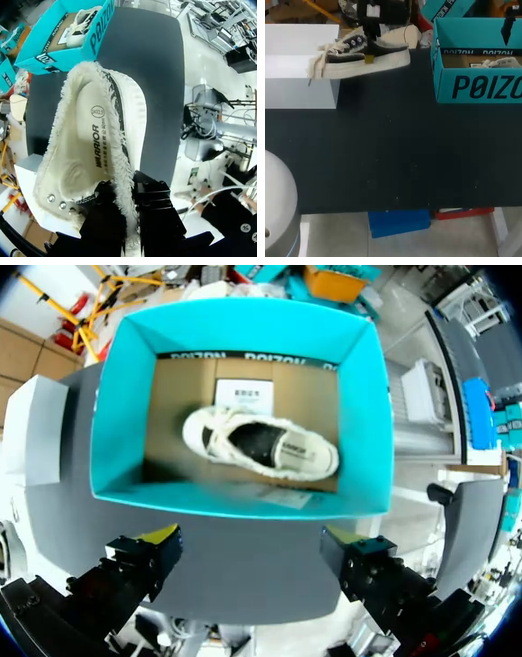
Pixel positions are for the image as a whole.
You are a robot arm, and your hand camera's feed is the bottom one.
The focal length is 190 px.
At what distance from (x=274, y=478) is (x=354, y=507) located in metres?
0.159

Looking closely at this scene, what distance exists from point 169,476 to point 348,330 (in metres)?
0.411

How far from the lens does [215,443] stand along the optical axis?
0.894ft

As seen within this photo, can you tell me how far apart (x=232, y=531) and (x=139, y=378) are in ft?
1.121

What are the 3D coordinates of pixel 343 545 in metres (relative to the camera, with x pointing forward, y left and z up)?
(0.088, -0.044, -0.044)

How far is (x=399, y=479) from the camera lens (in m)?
0.396

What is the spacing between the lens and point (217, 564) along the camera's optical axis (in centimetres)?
34.6

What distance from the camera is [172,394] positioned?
33.2cm

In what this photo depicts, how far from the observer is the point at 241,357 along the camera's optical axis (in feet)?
1.084

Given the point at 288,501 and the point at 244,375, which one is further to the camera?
the point at 244,375

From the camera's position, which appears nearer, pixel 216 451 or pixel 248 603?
pixel 216 451

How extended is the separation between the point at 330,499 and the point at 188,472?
253 mm

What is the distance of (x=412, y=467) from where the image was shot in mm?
387

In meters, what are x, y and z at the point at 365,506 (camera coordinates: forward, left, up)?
(0.237, -0.148, -0.063)

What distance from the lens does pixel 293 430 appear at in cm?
26.6

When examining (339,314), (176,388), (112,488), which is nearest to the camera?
(339,314)

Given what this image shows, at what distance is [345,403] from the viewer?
322mm
